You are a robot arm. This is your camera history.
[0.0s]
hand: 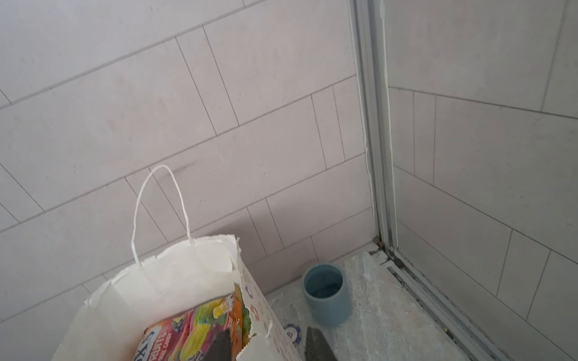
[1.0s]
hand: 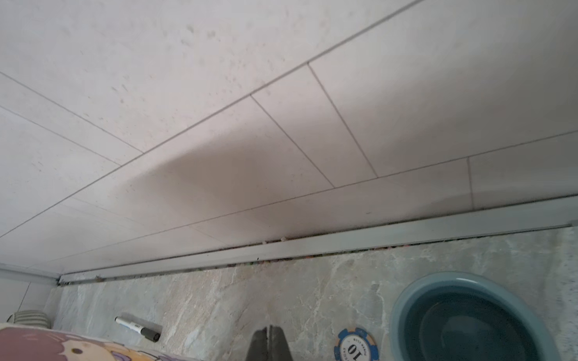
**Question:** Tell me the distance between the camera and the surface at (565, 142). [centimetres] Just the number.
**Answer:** 17.7

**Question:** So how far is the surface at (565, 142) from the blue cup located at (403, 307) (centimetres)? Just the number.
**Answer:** 13.6

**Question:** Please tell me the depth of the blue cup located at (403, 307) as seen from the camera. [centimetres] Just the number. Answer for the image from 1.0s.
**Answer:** 17.2

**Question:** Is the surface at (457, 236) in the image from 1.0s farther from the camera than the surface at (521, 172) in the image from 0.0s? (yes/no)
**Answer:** no

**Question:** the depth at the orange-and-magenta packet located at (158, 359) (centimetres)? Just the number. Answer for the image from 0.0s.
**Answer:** 27.5

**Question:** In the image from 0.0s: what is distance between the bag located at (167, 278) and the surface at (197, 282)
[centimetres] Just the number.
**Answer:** 3.9

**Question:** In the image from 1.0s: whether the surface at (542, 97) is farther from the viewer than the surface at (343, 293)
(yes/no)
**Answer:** no

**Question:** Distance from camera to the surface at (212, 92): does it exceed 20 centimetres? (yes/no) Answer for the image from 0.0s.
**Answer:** yes

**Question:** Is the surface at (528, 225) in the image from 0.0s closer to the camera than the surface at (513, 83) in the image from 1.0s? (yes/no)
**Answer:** no

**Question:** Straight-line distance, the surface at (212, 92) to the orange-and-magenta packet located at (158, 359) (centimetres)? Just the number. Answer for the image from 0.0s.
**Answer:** 32.5

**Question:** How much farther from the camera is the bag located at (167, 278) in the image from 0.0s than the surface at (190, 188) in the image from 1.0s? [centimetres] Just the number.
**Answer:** 6.9

